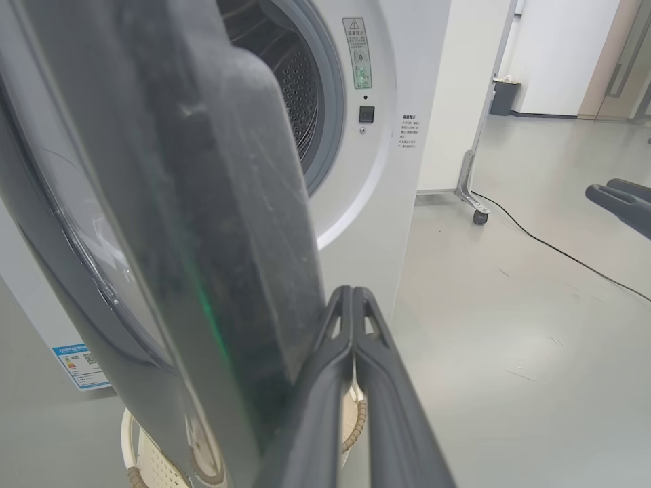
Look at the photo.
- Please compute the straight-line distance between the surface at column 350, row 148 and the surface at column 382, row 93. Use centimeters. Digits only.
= 8.1
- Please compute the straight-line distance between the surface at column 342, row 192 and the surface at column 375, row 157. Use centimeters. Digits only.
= 6.9
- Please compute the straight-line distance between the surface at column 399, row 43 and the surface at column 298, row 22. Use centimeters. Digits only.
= 11.8
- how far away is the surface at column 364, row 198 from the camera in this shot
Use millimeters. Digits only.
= 493
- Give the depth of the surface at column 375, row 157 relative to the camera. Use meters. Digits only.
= 0.471
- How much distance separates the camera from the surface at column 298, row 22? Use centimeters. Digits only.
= 36.9
